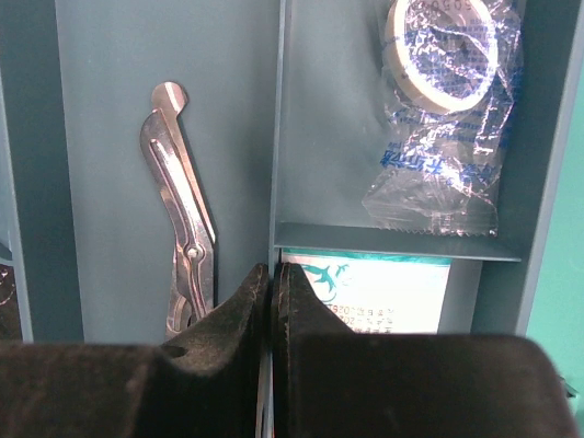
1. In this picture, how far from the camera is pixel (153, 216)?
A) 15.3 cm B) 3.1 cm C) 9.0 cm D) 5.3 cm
A
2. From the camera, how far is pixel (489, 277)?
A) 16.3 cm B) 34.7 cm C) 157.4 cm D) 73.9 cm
A
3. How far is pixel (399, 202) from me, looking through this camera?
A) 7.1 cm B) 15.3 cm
B
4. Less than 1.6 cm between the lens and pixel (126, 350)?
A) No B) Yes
A
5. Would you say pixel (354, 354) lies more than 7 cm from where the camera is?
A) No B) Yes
A
